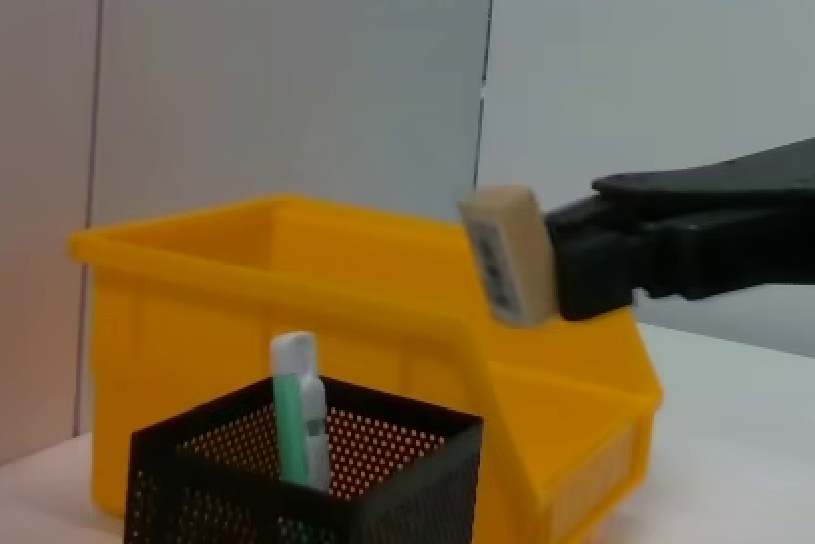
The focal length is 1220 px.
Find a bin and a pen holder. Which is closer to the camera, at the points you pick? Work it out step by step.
Bin: at (195, 290), depth ≈ 47.4 cm
Pen holder: at (213, 516), depth ≈ 31.3 cm
Compare the depths: 31.3 < 47.4
Answer: pen holder
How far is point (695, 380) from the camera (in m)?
0.756
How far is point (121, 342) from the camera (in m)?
0.495
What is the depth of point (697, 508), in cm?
56.7
